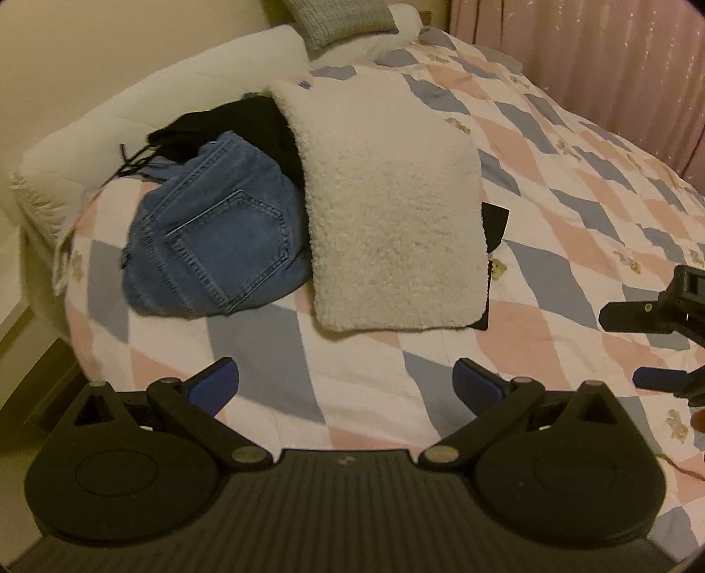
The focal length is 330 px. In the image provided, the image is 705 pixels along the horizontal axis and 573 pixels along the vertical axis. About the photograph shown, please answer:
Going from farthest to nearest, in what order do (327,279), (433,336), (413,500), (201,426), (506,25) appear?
(506,25) → (433,336) → (327,279) → (201,426) → (413,500)

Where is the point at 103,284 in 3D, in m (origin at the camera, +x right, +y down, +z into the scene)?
(-0.378, 0.003, 0.408)

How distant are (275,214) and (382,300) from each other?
0.167 meters

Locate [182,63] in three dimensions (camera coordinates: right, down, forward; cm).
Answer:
(-41.9, -55.8, 62.2)

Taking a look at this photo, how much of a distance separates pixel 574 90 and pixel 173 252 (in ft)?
6.049

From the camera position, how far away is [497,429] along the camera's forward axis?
0.067 metres

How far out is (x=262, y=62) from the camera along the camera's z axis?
27.49 inches

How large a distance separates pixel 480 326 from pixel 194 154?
1.676 ft

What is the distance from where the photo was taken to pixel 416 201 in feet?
1.236

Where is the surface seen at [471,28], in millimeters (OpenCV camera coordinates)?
(672, -1367, 1285)

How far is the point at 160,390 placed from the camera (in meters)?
0.083

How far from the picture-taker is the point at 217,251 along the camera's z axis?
1.192 feet

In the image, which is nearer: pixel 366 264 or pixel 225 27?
pixel 366 264

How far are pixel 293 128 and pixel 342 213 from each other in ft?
0.424

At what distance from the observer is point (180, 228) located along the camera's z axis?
34.5 centimetres

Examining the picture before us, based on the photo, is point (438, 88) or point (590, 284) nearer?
point (590, 284)

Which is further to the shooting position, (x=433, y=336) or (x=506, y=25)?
(x=506, y=25)

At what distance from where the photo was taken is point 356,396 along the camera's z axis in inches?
14.26

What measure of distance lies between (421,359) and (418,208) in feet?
0.606

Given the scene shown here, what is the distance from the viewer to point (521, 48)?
1199 mm

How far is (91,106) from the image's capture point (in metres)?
0.535

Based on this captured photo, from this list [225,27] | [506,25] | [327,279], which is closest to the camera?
[327,279]

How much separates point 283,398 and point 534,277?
419mm
